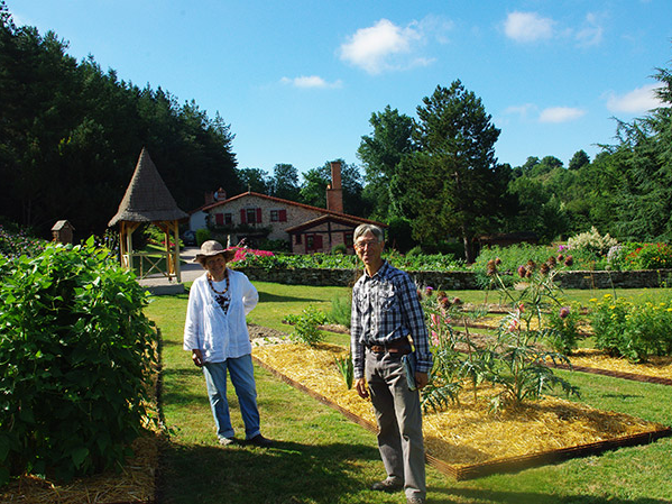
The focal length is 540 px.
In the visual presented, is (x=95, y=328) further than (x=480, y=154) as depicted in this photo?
No

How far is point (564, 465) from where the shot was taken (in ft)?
13.7

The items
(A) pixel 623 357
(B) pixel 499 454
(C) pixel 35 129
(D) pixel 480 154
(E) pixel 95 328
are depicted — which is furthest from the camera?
(D) pixel 480 154

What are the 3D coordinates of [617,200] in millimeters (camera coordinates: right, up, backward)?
(18621, 3413, -35919)

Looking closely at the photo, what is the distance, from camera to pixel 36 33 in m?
32.8

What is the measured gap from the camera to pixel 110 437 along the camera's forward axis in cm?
356

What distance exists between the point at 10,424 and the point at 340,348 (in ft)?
18.0

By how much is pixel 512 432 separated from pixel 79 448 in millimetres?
3334

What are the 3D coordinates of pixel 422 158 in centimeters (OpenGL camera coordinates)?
(682, 735, -4290)

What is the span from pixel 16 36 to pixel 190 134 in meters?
28.6

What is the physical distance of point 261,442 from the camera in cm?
470

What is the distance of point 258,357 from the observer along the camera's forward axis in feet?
26.1

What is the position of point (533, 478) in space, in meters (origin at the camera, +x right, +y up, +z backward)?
(1.44, -1.65, -3.96)

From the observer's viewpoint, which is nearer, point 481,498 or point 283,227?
point 481,498

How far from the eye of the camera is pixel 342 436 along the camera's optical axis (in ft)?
16.2

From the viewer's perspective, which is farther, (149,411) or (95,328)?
(149,411)

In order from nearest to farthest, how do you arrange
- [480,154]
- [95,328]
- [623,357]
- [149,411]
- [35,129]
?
1. [95,328]
2. [149,411]
3. [623,357]
4. [35,129]
5. [480,154]

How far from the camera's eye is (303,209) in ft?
147

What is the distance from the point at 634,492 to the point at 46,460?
391cm

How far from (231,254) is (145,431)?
168cm

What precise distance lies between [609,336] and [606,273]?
44.0 feet

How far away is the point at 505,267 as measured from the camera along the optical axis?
20072mm

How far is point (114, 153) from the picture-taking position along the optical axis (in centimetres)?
3536
